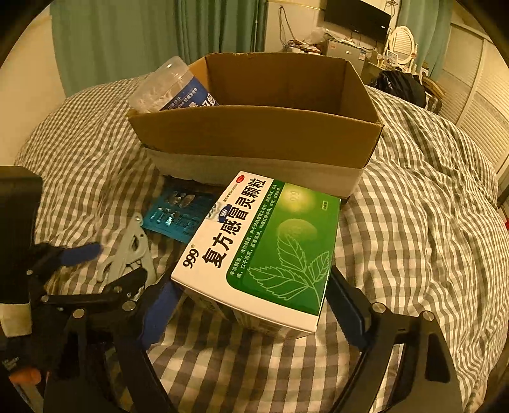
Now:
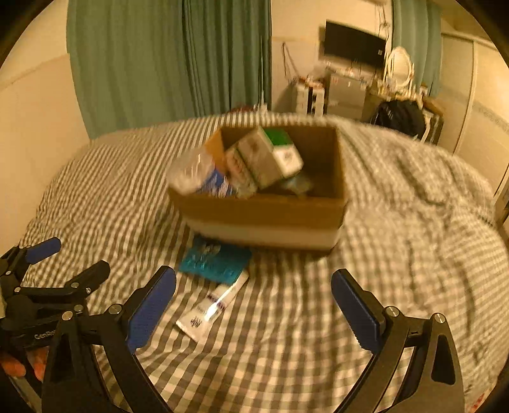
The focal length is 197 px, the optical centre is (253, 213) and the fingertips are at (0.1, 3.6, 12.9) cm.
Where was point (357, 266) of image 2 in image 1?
[378, 225]
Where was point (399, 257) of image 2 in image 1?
[421, 221]
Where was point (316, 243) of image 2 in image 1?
[330, 187]
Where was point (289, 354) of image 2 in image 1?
[293, 347]
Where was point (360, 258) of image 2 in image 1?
[380, 217]
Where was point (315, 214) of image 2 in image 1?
[335, 139]
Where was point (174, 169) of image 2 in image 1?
[141, 91]
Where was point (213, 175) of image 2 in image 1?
[191, 88]
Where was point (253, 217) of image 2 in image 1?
[242, 139]
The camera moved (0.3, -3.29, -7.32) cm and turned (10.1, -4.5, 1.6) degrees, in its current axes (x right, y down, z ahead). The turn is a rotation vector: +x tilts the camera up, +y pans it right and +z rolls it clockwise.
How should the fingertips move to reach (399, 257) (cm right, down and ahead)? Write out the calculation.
Match in image 1: (421, 221)
Lens distortion: too large to triangulate
Depth by eye ≈ 23.1 cm
Right of the camera ≈ 22.0 cm
Down from the camera ≈ 6.7 cm
From the fingertips = (right, down, depth) − fingertips = (22.0, 6.7, 23.1) − (0.1, 3.6, 12.9) = (21.9, 3.1, 10.2) cm
Would closing now pinch that exact spot? no
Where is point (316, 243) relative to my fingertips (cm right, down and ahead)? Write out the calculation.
Match in image 1: (330, 187)
Lens distortion: small
Without the rotation = (330, 187) rotated by (-10.1, 4.5, -1.6) degrees = (347, 219)
Disparity in x = 347 − 316 = 31 px
Pixels from centre = 347 − 253 = 94 px
Depth = (focal length × move right − pixels from centre × move ahead) ÷ disparity = (197 × 0.3 − 94 × (-7.32)) ÷ 31 = (59.1 − (-688.08)) ÷ 31 = 747.18 ÷ 31 = 24.1 cm
Right of the camera ≈ 8.0 cm
Down from the camera ≈ 3.9 cm
From the fingertips = (right, down, depth) − fingertips = (8.0, 3.9, 24.1) − (0.1, 3.6, 12.9) = (7.9, 0.3, 11.2) cm
Would closing now pinch that exact spot? no
